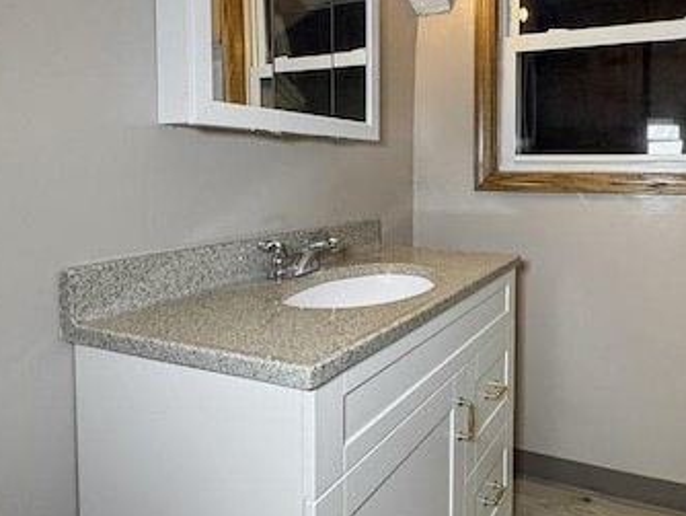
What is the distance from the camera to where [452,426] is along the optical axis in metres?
1.18

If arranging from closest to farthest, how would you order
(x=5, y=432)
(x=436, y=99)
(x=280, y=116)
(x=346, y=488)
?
(x=346, y=488)
(x=5, y=432)
(x=280, y=116)
(x=436, y=99)

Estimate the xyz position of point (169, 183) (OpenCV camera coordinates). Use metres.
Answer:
(-0.35, -0.17, 1.18)

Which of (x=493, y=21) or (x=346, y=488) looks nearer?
(x=346, y=488)

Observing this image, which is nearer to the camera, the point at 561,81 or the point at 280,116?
the point at 280,116

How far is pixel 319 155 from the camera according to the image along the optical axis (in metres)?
1.56

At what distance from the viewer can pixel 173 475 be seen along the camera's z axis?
0.96m

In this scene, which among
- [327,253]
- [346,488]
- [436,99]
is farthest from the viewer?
[436,99]

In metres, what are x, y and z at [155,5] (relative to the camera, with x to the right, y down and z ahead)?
(-0.36, -0.51, 1.09)

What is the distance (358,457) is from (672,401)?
1.30m

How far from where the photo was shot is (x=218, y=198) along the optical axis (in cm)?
130

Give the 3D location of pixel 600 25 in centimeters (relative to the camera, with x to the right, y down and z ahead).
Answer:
(89, -80, 159)

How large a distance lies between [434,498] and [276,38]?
3.64 feet

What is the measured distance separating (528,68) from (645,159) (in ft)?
1.78

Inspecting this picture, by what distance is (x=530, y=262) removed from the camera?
6.03ft

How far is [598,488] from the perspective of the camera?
71.9 inches

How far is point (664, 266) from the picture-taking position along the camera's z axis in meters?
1.57

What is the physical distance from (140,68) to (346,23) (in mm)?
660

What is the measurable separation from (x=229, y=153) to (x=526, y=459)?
1.55 meters

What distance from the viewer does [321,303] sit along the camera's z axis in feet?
4.74

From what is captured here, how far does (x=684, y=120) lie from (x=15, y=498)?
1903 millimetres

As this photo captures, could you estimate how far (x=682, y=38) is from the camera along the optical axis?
145 cm

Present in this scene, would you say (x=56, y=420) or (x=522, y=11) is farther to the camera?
(x=522, y=11)
